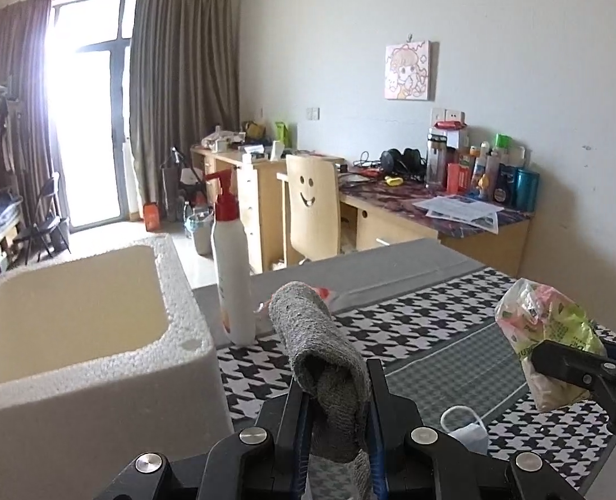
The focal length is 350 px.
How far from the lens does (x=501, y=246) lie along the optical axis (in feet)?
3.316

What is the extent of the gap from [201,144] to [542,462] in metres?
3.397

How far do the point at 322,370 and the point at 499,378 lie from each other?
324 mm

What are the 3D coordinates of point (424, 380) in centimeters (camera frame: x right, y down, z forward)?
(12.1, 13.6, 32.8)

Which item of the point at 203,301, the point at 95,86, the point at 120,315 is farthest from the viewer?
the point at 95,86

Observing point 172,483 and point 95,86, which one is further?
point 95,86

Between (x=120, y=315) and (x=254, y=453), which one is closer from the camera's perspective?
(x=254, y=453)

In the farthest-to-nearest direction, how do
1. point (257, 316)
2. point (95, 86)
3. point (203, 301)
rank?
point (95, 86), point (203, 301), point (257, 316)

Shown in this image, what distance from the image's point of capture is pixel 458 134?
123.9 centimetres

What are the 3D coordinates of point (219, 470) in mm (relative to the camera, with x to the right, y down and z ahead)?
(-20, 46, 61)

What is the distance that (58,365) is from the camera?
0.230m

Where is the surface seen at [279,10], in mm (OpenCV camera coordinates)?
(-285, -2049, 2424)

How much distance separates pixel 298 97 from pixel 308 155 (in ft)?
1.852

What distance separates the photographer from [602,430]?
22.0 centimetres

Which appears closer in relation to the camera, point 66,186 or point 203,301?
point 203,301

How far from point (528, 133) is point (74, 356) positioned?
1375 mm

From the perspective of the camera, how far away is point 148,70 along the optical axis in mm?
2968

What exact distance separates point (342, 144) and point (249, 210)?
0.692 metres

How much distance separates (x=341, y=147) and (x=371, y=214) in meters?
1.138

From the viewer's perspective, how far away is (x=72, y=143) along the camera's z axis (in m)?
2.917

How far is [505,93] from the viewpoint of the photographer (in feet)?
3.496

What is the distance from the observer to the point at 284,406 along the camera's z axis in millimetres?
88

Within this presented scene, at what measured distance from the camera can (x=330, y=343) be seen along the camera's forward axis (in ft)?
0.298
